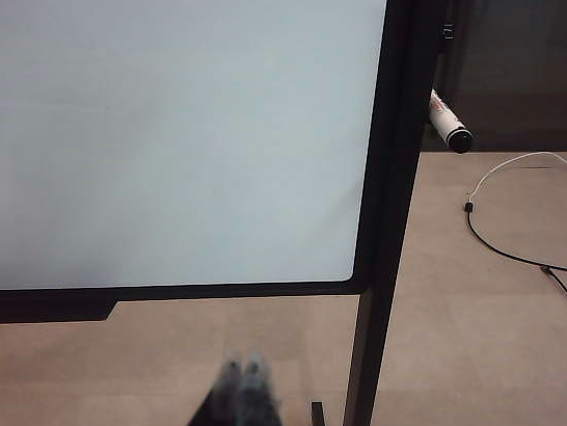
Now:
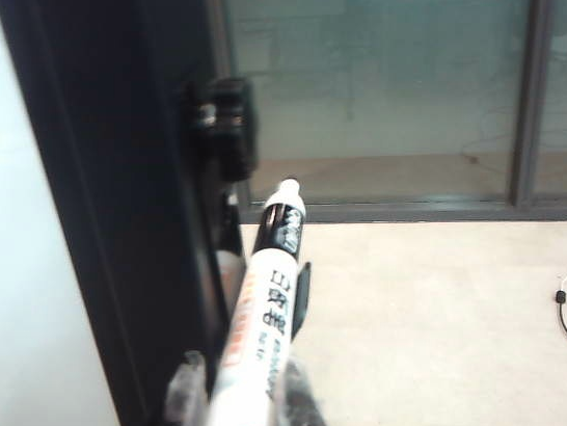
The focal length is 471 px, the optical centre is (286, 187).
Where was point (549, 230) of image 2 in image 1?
[461, 158]
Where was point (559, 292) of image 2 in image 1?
[467, 204]
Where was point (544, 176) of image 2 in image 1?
[460, 113]
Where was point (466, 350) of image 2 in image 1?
hidden
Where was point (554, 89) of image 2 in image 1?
[473, 39]
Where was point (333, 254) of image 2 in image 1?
hidden
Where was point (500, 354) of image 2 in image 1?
[423, 248]
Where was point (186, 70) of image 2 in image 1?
[440, 17]
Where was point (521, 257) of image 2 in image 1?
[439, 179]
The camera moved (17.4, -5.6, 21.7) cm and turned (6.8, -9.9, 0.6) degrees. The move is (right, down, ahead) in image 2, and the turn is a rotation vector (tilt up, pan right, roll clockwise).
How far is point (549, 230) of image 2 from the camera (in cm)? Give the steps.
Same point in image 1: (461, 158)
Lens distortion: small
Corrected for the turn = (461, 158) rotated by (-6.8, 9.9, -0.6) degrees = (561, 212)
Shift in y = 212 - 230 = -18 px
Pixels from centre = 212 - 187 = 25 px
Depth = (focal length * move down - pixels from centre * move ahead) / shift = (471 * (-5.6) - 25 * 21.7) / (-18) = (-2637.6 - 542.5) / (-18) = -3180.1 / (-18) = 176.7 cm
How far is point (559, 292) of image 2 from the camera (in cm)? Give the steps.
Same point in image 1: (467, 204)
Lens distortion: small
Corrected for the turn = (467, 204) rotated by (-6.8, 9.9, -0.6) degrees = (572, 262)
Shift in y = 262 - 292 = -30 px
Pixels from centre = 262 - 187 = 75 px
Depth = (focal length * move down - pixels from centre * move ahead) / shift = (471 * (-5.6) - 75 * 21.7) / (-30) = (-2637.6 - 1627.5) / (-30) = -4265.1 / (-30) = 142.2 cm
